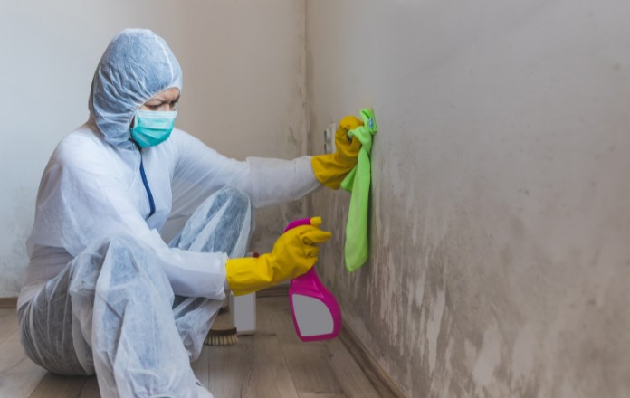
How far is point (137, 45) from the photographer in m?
1.39

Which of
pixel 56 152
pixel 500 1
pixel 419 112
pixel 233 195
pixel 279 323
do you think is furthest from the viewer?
pixel 279 323

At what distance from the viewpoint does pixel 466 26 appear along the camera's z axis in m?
0.91

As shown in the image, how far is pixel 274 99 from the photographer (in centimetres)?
224

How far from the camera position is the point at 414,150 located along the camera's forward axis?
1169 mm

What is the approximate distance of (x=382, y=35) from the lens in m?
1.34

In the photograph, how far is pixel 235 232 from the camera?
1.60 metres

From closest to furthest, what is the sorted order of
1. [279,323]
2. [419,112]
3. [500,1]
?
[500,1] → [419,112] → [279,323]

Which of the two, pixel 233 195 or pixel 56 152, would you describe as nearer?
pixel 56 152

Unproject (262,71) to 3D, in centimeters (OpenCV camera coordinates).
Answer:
(-19, -46, 222)

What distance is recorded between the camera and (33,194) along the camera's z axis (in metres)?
2.15

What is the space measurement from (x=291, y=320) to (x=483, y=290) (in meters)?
1.16

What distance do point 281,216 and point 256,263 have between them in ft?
3.12

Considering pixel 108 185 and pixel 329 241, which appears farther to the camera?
pixel 329 241

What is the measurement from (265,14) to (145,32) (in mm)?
851

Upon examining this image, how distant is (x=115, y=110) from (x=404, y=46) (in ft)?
2.19

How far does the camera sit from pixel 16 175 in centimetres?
212

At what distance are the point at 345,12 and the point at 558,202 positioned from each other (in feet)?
3.68

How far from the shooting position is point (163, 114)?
144 centimetres

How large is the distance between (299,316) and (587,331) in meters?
0.95

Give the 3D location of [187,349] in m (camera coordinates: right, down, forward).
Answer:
(-0.30, 0.35, 1.43)

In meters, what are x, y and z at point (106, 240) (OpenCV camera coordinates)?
(-0.40, 0.08, 1.18)

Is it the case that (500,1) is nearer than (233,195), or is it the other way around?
(500,1)
